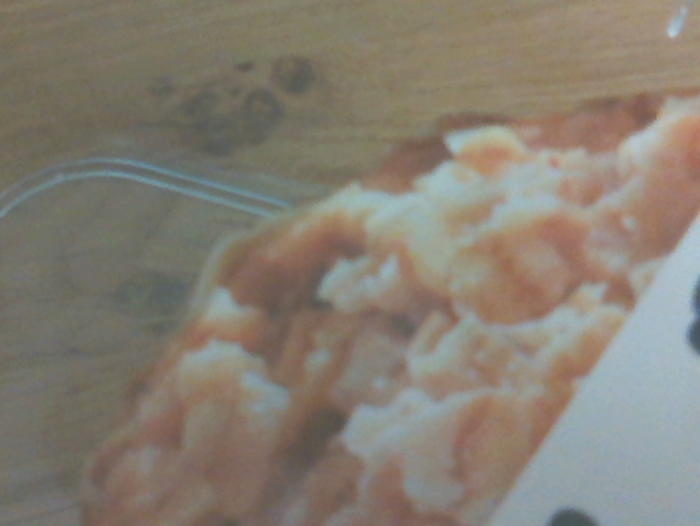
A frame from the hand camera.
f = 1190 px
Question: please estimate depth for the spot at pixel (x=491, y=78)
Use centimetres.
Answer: 22 centimetres

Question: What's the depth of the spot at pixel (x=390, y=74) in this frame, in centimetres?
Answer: 21 centimetres

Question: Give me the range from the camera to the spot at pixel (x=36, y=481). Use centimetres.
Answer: 19 centimetres

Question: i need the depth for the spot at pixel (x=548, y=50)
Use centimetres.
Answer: 22 centimetres

